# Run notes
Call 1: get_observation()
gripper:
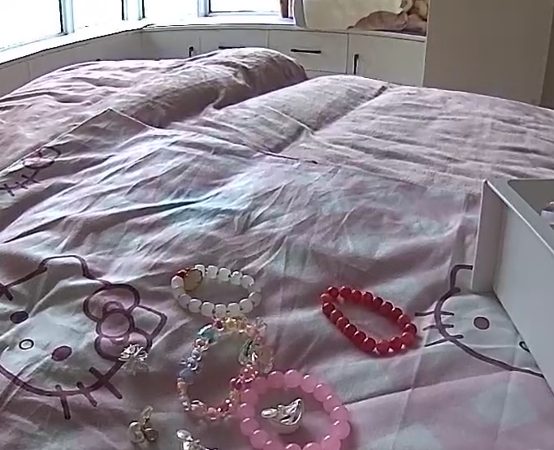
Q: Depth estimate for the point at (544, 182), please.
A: 13.8 in
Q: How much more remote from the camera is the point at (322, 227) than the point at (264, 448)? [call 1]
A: 7.6 in
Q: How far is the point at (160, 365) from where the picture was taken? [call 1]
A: 12.9 in
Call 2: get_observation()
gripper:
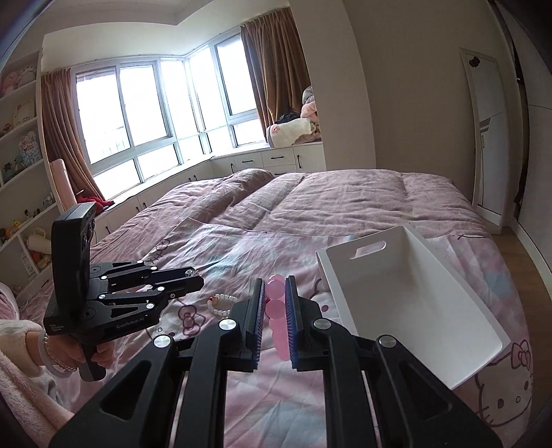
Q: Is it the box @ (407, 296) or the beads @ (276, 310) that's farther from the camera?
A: the box
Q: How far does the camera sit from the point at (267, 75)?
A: 75.3 in
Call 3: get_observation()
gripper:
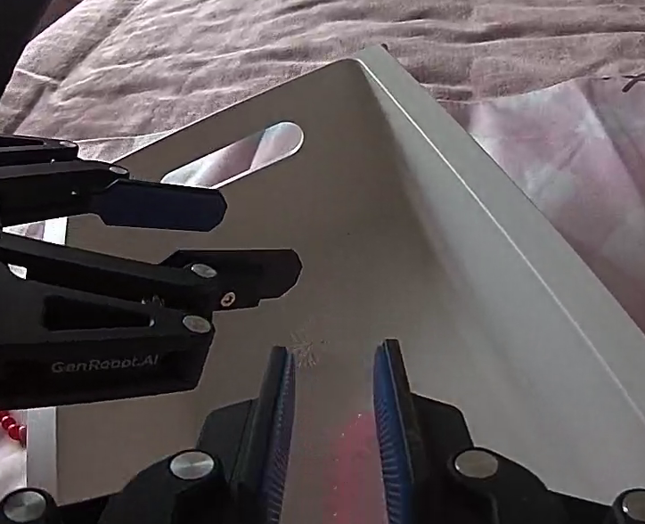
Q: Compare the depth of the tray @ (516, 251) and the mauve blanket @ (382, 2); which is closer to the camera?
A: the tray
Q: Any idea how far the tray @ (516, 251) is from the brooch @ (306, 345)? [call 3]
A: 5.6 in
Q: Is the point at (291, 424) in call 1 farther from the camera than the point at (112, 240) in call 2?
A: no
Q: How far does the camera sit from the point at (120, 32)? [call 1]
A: 88.3 in
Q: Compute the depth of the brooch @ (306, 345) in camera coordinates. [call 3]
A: 10.8 in
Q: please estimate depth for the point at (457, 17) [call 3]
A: 18.4 in
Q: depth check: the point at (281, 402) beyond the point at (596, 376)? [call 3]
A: no
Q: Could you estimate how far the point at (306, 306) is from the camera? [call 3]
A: 11.4 in
